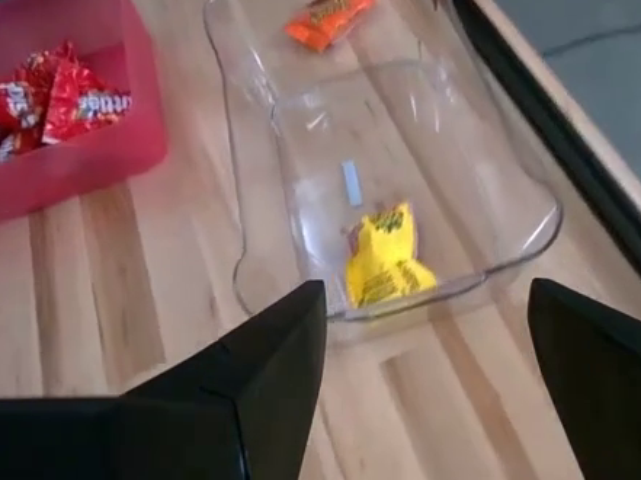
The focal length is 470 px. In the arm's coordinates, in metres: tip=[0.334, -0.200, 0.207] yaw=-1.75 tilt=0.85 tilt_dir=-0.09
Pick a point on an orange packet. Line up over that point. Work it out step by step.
Orange packet: at (320, 24)
Where the gripper would land: (442, 406)
Error right in the picture: about -0.095 m
Error up in the picture: about 0.326 m
Picture right, in the arm's axes = (cos(yaw), sin(yaw)) = (cos(-1.75), sin(-1.75)) = (-0.178, -0.984)
Picture up, in the arm's axes = (-sin(yaw), cos(yaw)) = (0.984, -0.178)
Move = error right * picture right + error up * picture up = -0.095 * (-0.178, -0.984) + 0.326 * (0.984, -0.178) = (0.338, 0.035) m
New position = tip + move = (0.334, -0.200) + (0.338, 0.035) = (0.672, -0.165) m
Distance to move = sqrt(0.338^2 + 0.035^2) = 0.340 m
Lined up before moving (within 0.02 m)? 0.340 >= 0.02, so no
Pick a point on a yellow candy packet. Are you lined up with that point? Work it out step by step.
Yellow candy packet: at (385, 271)
Where the gripper would land: (442, 406)
Error right in the picture: about -0.033 m
Error up in the picture: about 0.079 m
Picture right, in the arm's axes = (cos(yaw), sin(yaw)) = (cos(-1.75), sin(-1.75)) = (-0.178, -0.984)
Picture up, in the arm's axes = (-sin(yaw), cos(yaw)) = (0.984, -0.178)
Move = error right * picture right + error up * picture up = -0.033 * (-0.178, -0.984) + 0.079 * (0.984, -0.178) = (0.084, 0.018) m
New position = tip + move = (0.334, -0.200) + (0.084, 0.018) = (0.418, -0.182) m
Distance to move = sqrt(0.084^2 + 0.018^2) = 0.086 m
Lined up (within 0.02 m)? 0.086 >= 0.02, so no
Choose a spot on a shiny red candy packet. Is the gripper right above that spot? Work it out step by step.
Shiny red candy packet: at (87, 106)
Where the gripper would land: (442, 406)
Error right in the picture: about -0.285 m
Error up in the picture: about 0.234 m
Picture right, in the arm's axes = (cos(yaw), sin(yaw)) = (cos(-1.75), sin(-1.75)) = (-0.178, -0.984)
Picture up, in the arm's axes = (-sin(yaw), cos(yaw)) = (0.984, -0.178)
Move = error right * picture right + error up * picture up = -0.285 * (-0.178, -0.984) + 0.234 * (0.984, -0.178) = (0.281, 0.239) m
New position = tip + move = (0.334, -0.200) + (0.281, 0.239) = (0.615, 0.039) m
Distance to move = sqrt(0.281^2 + 0.239^2) = 0.369 m
Lined up (within 0.02 m)? 0.369 >= 0.02, so no
